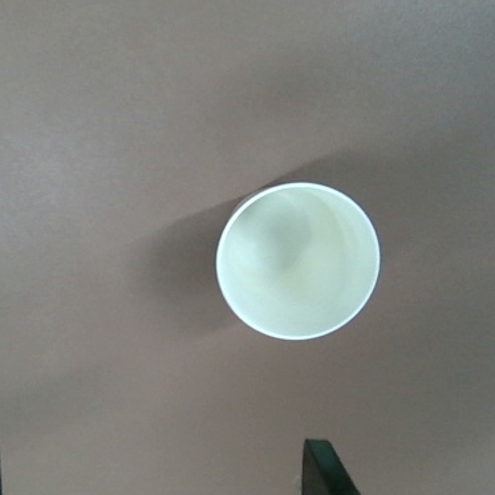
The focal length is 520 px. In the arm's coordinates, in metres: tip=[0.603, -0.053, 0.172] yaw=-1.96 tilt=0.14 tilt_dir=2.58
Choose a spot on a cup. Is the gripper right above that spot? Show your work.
Cup: pixel (299, 247)
Going straight down, the gripper lands at: (174, 306)
Error right in the image: about 0.080 m
Error up in the image: about 0.038 m
Image right, in the arm's axes = (cos(yaw), sin(yaw)) = (cos(-1.96), sin(-1.96)) = (-0.379, -0.925)
Image up, in the arm's axes = (-sin(yaw), cos(yaw)) = (0.925, -0.379)
Move = error right * image right + error up * image up = 0.080 * (-0.379, -0.925) + 0.038 * (0.925, -0.379) = (0.005, -0.088) m
Goal = tip + move = (0.603, -0.053) + (0.005, -0.088) = (0.608, -0.141) m
Distance to move = sqrt(0.005^2 + (-0.088)^2) = 0.088 m
Lined up (within 0.02 m)? 0.088 >= 0.02, so no
